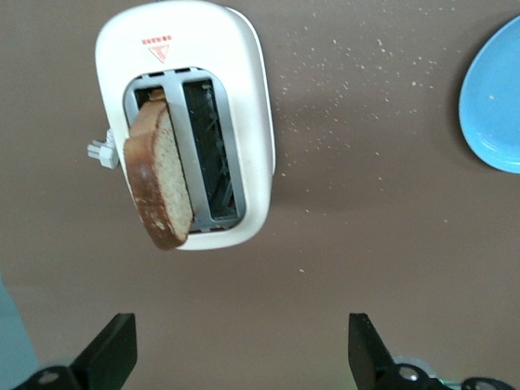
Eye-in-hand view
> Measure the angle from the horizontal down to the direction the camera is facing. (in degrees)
Approx. 66 degrees
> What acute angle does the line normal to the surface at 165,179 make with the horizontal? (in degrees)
Approx. 4 degrees
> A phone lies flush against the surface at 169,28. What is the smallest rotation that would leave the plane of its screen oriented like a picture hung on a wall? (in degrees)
Approx. 84 degrees
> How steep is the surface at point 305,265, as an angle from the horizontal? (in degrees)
Approx. 0 degrees
